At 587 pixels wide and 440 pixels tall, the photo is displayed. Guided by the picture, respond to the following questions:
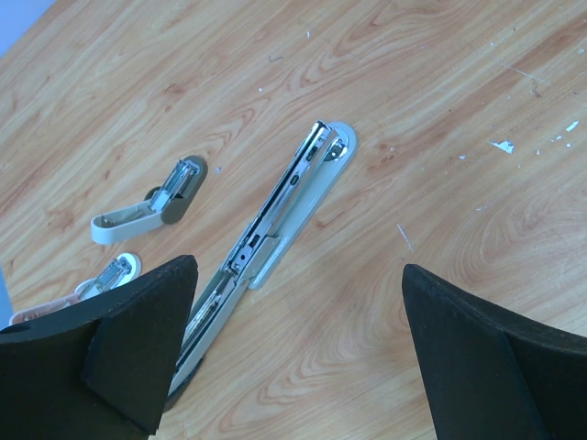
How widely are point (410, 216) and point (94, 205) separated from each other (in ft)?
1.038

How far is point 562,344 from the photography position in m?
0.069

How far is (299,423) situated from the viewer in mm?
268

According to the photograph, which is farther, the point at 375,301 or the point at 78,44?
the point at 78,44

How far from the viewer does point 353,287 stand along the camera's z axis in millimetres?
271

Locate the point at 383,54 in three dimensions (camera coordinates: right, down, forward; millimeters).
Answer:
(70, -139, 292)

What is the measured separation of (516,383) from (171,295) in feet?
0.337

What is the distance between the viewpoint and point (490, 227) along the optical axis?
0.246 meters

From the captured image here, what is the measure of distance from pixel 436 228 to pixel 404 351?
0.090 m

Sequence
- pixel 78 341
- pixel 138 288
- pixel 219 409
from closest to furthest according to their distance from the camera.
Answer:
1. pixel 78 341
2. pixel 138 288
3. pixel 219 409

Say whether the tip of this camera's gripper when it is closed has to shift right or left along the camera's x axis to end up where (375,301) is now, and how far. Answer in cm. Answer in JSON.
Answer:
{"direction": "right", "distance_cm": 5.7}

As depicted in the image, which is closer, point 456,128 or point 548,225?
point 548,225

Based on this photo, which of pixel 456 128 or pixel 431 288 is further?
pixel 456 128

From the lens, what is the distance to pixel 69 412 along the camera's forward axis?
0.071 meters

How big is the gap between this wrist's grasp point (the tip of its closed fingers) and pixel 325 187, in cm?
14.6

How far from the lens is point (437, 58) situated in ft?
0.908

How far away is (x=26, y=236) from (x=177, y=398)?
264 millimetres

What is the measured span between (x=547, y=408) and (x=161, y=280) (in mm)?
103

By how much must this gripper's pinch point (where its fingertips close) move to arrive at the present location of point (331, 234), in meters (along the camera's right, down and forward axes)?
(0.026, -0.010, 0.134)

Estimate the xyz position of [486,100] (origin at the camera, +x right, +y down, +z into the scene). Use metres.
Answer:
(0.137, -0.090, 0.259)

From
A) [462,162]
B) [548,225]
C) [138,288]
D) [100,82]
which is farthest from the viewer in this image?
[100,82]

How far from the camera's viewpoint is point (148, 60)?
381mm

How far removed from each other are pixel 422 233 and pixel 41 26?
20.75 inches

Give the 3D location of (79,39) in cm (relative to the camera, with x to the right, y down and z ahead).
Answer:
(-26.3, -22.0, 42.4)

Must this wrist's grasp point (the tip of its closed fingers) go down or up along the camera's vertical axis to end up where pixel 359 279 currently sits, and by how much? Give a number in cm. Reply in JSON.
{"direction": "down", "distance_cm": 2.4}

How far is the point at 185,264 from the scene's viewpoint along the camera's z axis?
13.7cm

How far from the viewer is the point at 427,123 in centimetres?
27.1
